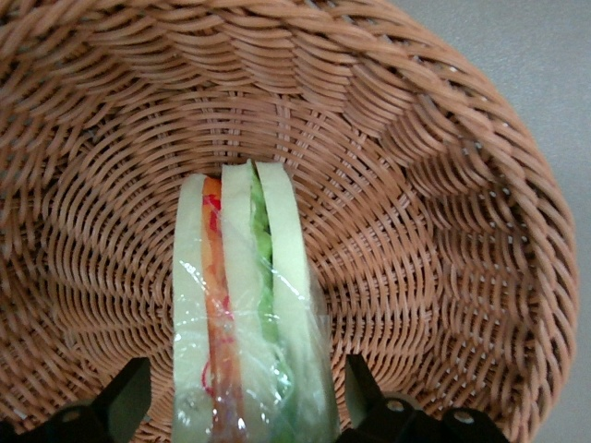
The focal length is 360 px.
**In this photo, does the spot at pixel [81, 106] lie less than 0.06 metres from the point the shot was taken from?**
Nope.

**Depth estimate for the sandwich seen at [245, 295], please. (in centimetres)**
It's roughly 12.3 centimetres from the lens.

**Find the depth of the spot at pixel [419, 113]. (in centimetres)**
About 12.2 centimetres.

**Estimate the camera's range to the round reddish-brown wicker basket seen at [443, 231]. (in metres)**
Roughly 0.163 metres from the viewpoint.

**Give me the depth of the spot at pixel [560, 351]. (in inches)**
Roughly 5.5 inches.

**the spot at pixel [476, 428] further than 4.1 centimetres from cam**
Yep.

